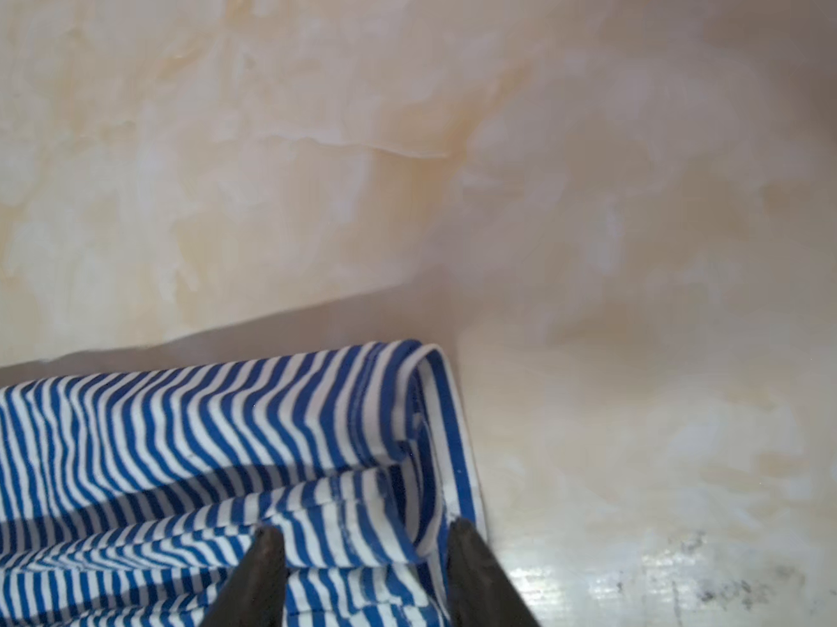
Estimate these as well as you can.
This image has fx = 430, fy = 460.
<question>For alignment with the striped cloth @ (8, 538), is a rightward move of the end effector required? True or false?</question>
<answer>False</answer>
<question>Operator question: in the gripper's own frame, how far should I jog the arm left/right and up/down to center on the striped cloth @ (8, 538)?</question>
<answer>160mm to the left and 90mm down</answer>
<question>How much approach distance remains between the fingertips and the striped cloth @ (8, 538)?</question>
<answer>69mm</answer>
